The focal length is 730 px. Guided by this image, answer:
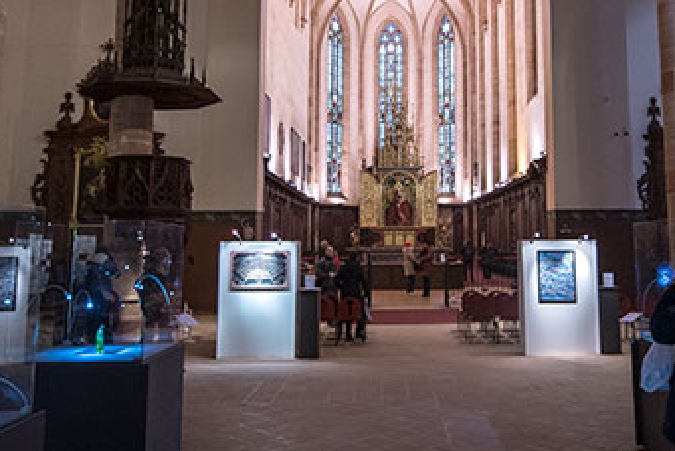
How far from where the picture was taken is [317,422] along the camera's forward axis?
582 cm

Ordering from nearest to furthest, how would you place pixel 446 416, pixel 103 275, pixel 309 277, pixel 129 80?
pixel 103 275 → pixel 446 416 → pixel 129 80 → pixel 309 277

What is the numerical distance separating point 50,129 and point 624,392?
12.1 metres

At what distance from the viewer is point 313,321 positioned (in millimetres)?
9164

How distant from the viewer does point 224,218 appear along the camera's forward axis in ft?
47.3

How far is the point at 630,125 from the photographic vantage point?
13.9 meters

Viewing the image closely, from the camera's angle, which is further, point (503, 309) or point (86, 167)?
point (86, 167)

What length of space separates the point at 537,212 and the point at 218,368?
10.6 metres

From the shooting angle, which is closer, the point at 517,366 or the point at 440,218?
the point at 517,366

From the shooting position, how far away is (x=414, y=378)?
7614 mm

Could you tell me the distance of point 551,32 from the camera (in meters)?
14.3

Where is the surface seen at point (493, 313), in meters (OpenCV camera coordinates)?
(2.19, 1.19, 10.16)

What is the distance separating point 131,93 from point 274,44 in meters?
11.0

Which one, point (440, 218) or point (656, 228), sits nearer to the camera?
point (656, 228)

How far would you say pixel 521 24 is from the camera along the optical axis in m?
19.6

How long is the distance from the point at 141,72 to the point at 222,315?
332 centimetres

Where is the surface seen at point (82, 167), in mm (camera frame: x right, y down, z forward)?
(-4831, -1188, 14691)

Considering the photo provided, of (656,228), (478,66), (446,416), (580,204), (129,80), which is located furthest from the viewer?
(478,66)

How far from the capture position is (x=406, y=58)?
34552mm

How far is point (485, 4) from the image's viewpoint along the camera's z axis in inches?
1030

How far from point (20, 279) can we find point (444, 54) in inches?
1257

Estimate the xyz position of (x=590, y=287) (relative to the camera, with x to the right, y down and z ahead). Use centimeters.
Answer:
(330, 79, 934)

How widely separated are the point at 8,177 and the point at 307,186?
14.1 m
